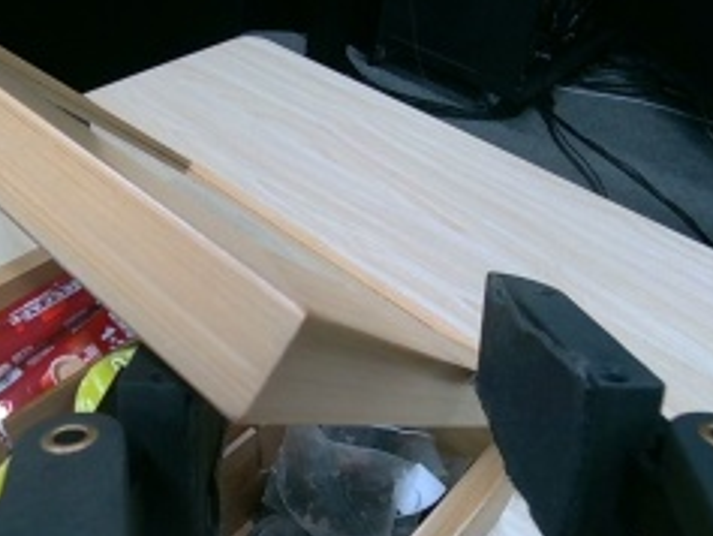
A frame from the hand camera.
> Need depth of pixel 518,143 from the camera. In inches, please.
Somewhere near 70.5 in.
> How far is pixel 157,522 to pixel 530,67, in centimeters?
189.2 cm
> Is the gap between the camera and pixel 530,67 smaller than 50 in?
Nope.
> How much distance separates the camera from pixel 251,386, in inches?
2.6 in, roughly.
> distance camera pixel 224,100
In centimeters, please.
Around 56.8 cm.
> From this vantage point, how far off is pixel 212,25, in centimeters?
It's roughly 142.4 cm from the lens.
